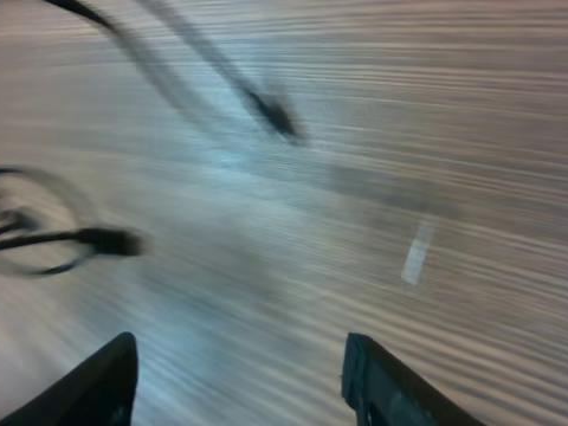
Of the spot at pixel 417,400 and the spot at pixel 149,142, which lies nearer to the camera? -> The spot at pixel 417,400.
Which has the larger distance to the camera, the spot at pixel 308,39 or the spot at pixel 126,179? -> The spot at pixel 126,179.
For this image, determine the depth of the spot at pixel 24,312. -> 29.8 cm.
